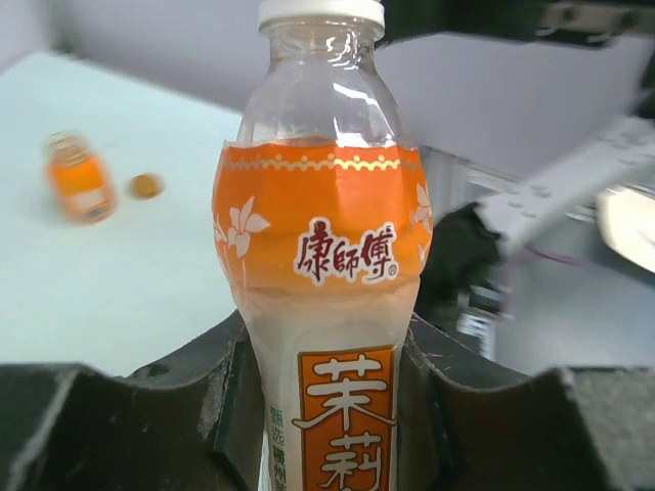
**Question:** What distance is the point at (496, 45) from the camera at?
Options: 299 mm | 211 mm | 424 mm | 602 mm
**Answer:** 602 mm

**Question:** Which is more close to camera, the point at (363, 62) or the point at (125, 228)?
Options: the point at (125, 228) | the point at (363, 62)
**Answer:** the point at (363, 62)

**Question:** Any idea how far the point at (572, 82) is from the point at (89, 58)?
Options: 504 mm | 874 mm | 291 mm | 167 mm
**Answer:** 874 mm

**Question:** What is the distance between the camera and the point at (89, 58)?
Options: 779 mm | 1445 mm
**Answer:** 779 mm

